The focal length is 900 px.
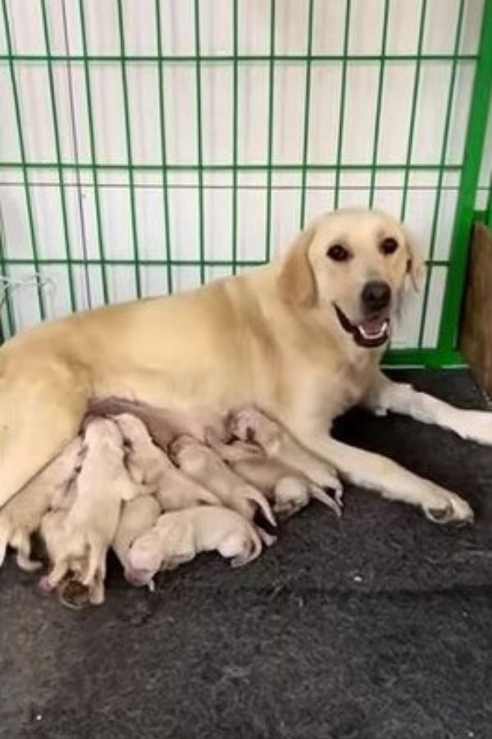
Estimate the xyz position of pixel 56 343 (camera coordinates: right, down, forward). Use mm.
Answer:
(-372, -51, 1759)

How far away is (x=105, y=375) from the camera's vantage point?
5.84ft

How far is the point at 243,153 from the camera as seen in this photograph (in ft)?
6.66

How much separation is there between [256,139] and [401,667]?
1184 mm

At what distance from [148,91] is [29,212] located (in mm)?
396

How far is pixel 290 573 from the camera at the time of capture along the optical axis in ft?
5.08

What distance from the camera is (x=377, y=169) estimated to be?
2051 millimetres

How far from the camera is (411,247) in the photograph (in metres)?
1.74

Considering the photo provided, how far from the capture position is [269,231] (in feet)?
6.97

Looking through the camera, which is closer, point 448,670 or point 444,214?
point 448,670

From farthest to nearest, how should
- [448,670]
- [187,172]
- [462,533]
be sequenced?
[187,172] → [462,533] → [448,670]

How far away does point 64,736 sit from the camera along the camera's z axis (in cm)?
127

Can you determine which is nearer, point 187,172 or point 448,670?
point 448,670

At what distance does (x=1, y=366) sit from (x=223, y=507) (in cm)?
53

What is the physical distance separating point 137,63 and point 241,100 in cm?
24

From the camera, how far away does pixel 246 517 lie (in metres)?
1.58

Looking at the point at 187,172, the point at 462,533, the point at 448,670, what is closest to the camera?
the point at 448,670

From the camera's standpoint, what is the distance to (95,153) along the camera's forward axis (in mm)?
2021

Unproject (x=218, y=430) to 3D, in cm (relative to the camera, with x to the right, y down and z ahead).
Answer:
(-6, 12, 182)

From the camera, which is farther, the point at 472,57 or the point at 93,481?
the point at 472,57

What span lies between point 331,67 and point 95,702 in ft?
4.46

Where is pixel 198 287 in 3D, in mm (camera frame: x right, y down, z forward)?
(-106, -183, 2020)

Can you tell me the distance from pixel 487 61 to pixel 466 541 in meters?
1.00
